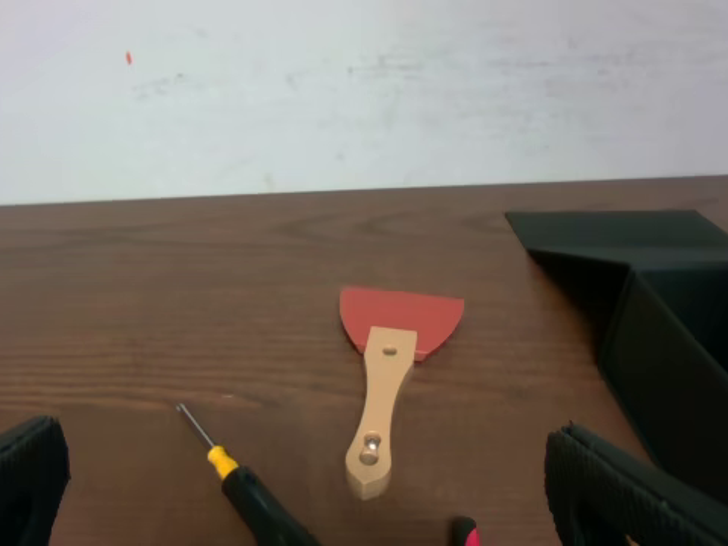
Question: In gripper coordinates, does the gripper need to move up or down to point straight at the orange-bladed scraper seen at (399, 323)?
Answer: It's down in the gripper's frame.

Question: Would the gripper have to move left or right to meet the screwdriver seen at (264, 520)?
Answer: Left.

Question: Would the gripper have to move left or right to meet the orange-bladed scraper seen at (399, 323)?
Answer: Right.

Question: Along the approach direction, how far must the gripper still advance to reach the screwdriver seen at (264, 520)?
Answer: The screwdriver seen at (264, 520): 9.2 cm.

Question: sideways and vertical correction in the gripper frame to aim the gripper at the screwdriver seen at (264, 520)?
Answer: Move the gripper 2.2 cm to the left and 14.2 cm down.

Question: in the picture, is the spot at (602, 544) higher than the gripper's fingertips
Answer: No.

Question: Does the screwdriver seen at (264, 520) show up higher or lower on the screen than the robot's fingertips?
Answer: The screwdriver seen at (264, 520) is lower in the frame.

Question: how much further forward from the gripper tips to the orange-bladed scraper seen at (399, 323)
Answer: That'd be 24.0 cm.

